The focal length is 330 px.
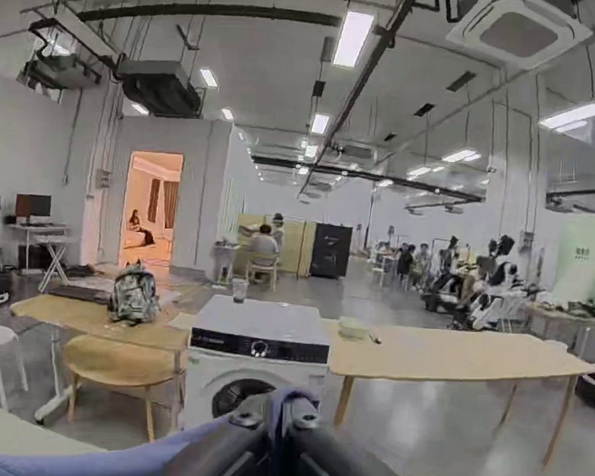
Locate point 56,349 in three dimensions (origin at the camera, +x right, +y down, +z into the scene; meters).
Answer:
(-1.390, 0.635, 1.530)

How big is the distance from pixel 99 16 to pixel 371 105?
7.14 meters

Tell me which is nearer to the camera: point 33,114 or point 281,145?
point 33,114

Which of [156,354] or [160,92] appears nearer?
[156,354]

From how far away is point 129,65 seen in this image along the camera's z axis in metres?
4.48

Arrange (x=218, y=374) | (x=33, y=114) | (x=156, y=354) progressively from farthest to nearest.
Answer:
1. (x=33, y=114)
2. (x=156, y=354)
3. (x=218, y=374)

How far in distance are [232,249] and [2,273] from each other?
4024mm

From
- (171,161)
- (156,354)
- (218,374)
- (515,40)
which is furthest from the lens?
(171,161)

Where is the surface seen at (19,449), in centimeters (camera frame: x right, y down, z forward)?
(-80.5, 61.3, 61.1)

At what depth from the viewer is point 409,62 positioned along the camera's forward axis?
6.64 meters

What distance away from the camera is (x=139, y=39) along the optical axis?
5404 mm

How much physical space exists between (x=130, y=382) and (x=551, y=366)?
2.33 m

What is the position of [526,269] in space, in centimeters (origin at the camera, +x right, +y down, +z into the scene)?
(444.4, 55.4, 551.4)

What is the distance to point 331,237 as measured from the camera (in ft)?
25.28

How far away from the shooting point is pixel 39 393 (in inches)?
62.10

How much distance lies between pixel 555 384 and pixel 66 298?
15.278 ft

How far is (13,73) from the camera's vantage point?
389.9 centimetres

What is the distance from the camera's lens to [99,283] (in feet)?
15.03

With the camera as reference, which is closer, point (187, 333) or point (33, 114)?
point (187, 333)

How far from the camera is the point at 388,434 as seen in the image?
6.647 feet

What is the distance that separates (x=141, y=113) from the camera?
615.8cm

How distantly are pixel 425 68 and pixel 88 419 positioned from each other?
8.27 meters

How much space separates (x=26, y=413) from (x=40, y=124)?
5341 mm
